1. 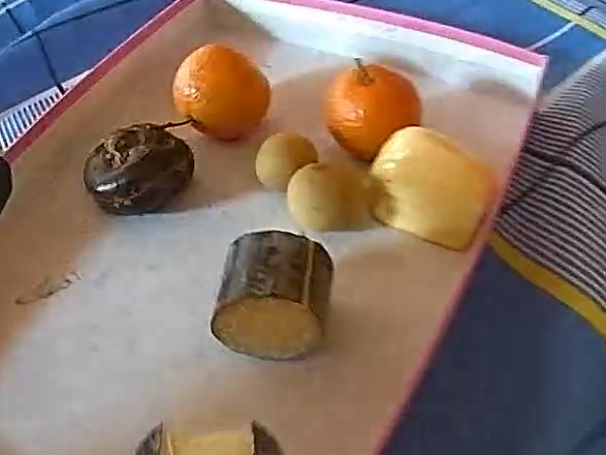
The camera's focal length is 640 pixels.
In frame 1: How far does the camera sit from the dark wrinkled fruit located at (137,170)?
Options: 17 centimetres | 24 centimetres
24 centimetres
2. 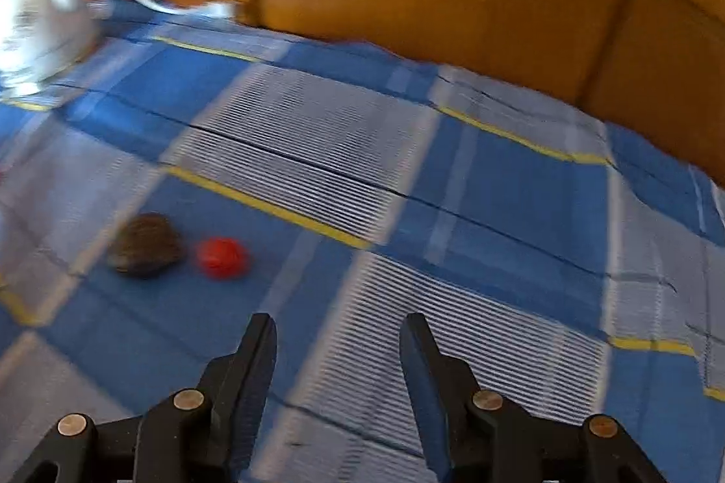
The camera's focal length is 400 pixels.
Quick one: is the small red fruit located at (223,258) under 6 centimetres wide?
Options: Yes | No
Yes
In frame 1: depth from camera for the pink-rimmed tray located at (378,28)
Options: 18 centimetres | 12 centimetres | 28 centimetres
28 centimetres
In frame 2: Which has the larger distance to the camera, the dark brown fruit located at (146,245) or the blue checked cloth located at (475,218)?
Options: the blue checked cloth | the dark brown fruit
the blue checked cloth
